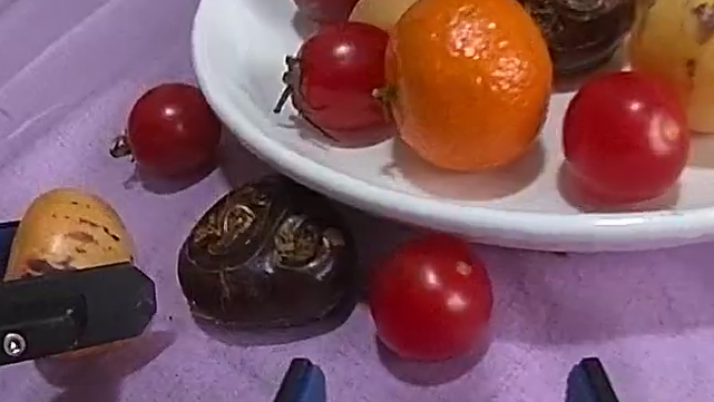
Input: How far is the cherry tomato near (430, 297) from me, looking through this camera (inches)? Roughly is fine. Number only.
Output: 6
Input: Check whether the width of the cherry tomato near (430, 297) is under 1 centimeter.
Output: no
